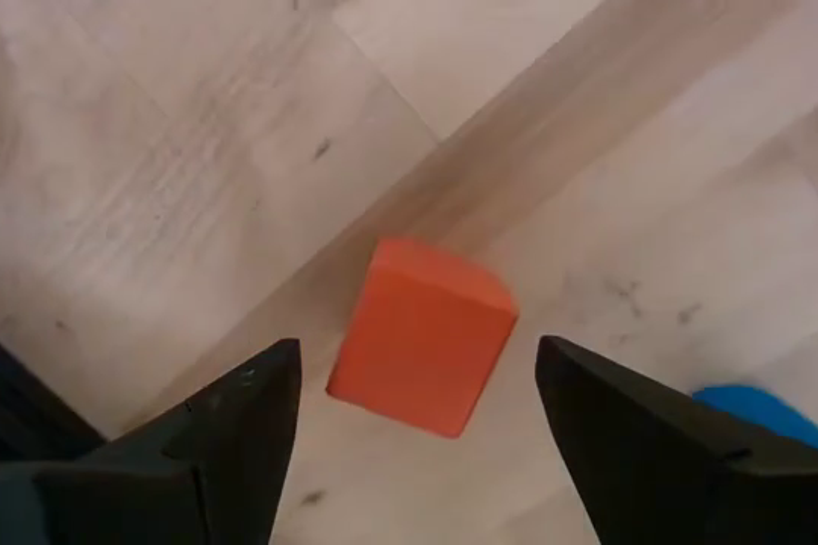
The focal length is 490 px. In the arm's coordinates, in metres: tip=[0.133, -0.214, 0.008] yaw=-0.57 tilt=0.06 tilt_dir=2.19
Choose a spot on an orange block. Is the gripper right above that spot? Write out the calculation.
Orange block: pixel (421, 333)
Going straight down, the gripper lands at: (414, 362)
Error right in the picture ≈ 0.001 m
Error up in the picture ≈ 0.014 m
Picture right, in the arm's axes = (cos(yaw), sin(yaw)) = (cos(-0.57), sin(-0.57)) = (0.842, -0.540)
Picture up, in the arm's axes = (-sin(yaw), cos(yaw)) = (0.540, 0.842)
Move = error right × picture right + error up × picture up = 0.001 × (0.842, -0.540) + 0.014 × (0.540, 0.842) = (0.008, 0.011) m
New position = tip + move = (0.133, -0.214) + (0.008, 0.011) = (0.141, -0.203) m
Length of the move = √(0.008² + 0.011²) = 0.014 m
Lined up (within 0.02 m)? 0.014 < 0.02, so yes
